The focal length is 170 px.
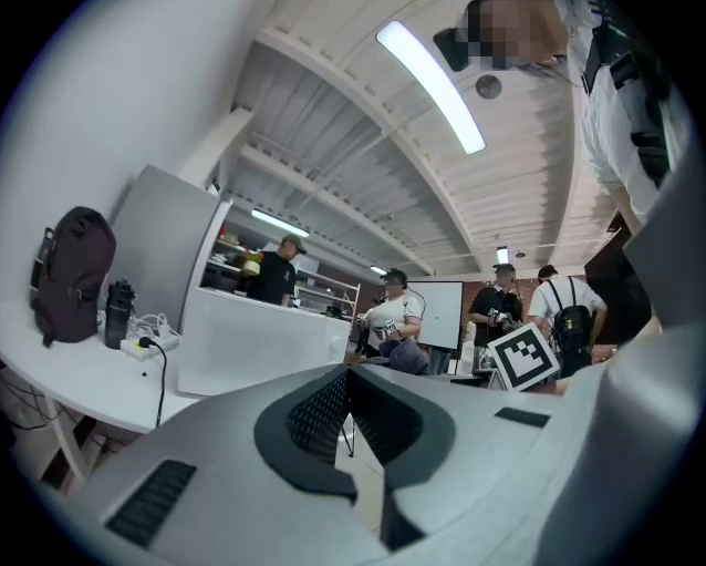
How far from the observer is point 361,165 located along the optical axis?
6.363 feet

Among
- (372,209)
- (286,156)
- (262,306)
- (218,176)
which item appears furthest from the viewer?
(372,209)

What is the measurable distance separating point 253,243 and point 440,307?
4.484 metres

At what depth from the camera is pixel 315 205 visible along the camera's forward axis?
299.5cm

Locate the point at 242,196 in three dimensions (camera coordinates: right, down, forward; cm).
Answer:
(-231.2, -181.0, 288.2)

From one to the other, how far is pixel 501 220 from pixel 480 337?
2172 millimetres

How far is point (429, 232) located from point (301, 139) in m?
2.790

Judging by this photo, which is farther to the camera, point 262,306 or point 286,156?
point 286,156

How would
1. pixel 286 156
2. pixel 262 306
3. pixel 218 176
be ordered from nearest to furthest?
pixel 262 306
pixel 218 176
pixel 286 156

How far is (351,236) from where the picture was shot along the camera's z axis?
157.58 inches

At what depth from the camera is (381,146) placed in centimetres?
160.5

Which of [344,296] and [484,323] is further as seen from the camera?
[344,296]

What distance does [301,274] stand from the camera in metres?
3.967

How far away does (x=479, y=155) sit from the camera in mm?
1335

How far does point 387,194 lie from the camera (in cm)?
240.7

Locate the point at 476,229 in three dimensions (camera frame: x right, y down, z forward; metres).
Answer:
(2.331, -0.992, 2.657)

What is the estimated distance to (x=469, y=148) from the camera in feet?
3.343

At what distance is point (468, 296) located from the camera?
407.8 centimetres

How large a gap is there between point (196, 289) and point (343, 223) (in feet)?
11.315

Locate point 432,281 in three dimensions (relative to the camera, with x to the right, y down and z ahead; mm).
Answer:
(1164, -13, 2325)

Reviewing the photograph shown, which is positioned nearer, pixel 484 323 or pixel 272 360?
pixel 272 360

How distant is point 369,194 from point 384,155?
78.6cm

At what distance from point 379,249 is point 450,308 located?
9.032 feet
